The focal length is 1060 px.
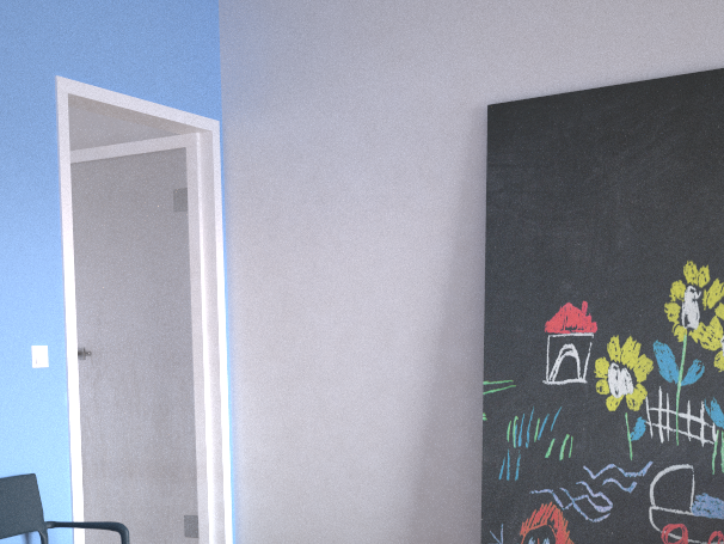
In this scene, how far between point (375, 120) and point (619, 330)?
137 centimetres

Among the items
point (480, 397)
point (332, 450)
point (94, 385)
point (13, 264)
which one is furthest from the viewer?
point (94, 385)

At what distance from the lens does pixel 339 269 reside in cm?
458

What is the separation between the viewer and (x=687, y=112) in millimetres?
3904

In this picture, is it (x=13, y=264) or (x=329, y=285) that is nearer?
(x=13, y=264)

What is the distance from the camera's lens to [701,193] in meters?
3.84

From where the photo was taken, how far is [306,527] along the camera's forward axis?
4.60 metres

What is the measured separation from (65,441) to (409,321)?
4.87 feet

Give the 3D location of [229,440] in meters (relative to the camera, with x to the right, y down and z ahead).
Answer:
(-0.61, 0.77, 4.79)

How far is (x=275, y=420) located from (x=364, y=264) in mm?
817

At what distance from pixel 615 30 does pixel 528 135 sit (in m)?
0.47

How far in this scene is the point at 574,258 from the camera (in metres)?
4.01

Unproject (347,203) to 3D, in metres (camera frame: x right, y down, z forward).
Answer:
(-0.07, -0.29, 4.58)

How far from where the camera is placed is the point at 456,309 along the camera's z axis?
432 centimetres

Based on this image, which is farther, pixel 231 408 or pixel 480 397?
pixel 231 408

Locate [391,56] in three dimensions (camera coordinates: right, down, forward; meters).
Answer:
(0.11, -0.88, 4.52)

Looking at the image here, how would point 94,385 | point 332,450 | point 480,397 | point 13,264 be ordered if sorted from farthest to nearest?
point 94,385, point 332,450, point 480,397, point 13,264

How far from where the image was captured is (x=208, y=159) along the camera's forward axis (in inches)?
190

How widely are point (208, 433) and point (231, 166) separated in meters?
1.22

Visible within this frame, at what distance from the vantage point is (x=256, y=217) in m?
4.80

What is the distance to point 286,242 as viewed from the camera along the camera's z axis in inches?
186

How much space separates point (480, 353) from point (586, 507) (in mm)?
754

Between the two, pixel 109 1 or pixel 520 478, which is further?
pixel 109 1
